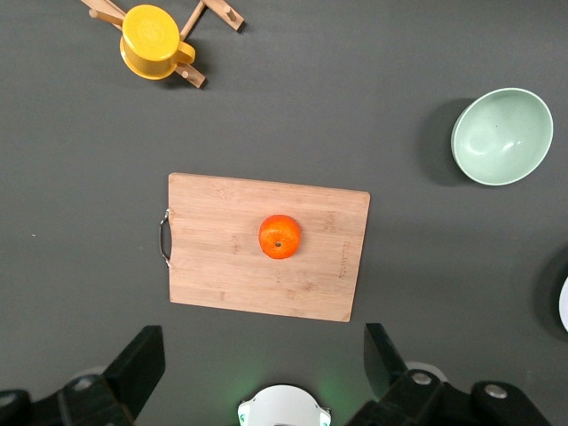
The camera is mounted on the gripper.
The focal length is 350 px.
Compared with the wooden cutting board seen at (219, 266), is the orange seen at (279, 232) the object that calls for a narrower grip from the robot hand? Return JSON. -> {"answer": "yes"}
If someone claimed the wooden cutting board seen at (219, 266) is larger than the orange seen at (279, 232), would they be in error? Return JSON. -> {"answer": "no"}
